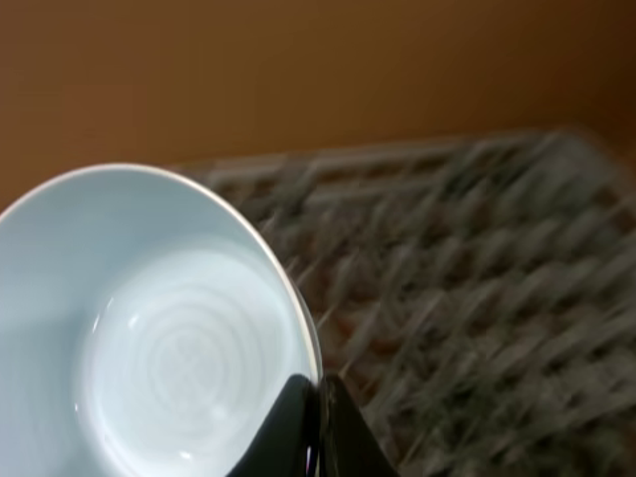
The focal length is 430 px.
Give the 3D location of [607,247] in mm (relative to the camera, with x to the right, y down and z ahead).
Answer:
(305, 9, 453)

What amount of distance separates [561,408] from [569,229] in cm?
18.8

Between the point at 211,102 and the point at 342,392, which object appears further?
the point at 211,102

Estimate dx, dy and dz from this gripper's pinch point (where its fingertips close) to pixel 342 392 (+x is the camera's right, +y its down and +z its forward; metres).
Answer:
(0.006, -0.005, -0.013)

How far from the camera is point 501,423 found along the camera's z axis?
0.362m

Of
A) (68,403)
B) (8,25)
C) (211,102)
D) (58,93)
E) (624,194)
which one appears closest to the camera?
(68,403)

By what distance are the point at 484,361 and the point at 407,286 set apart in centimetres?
9.4

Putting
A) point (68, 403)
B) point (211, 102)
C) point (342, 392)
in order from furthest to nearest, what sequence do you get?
1. point (211, 102)
2. point (68, 403)
3. point (342, 392)

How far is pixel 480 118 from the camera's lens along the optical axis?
44.7 cm

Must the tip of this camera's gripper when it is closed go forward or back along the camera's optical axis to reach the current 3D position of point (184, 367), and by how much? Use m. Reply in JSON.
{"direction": "forward", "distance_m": 0.029}

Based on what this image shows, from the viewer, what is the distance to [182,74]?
310 millimetres

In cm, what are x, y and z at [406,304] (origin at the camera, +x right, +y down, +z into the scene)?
(8.2, 6.1, 40.2)

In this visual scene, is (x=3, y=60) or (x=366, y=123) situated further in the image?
(x=366, y=123)

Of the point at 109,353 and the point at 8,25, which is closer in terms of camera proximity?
the point at 109,353

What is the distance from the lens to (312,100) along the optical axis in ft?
1.192

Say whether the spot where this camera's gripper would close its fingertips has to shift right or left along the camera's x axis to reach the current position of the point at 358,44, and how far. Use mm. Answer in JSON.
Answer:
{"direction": "right", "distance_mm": 33}

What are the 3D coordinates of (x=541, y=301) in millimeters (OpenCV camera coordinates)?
(216, 61, 416)

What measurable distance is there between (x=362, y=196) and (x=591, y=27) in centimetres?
26.0

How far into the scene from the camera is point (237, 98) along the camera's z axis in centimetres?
34.0

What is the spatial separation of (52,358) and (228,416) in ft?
0.171

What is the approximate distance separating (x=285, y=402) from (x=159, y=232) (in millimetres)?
68

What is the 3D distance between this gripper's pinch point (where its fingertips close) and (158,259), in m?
0.063

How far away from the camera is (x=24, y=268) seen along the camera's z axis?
4.55 inches

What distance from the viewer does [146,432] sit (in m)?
0.122

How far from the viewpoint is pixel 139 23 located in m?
0.273

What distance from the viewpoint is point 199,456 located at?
121 millimetres

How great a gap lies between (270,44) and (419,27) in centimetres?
12.0
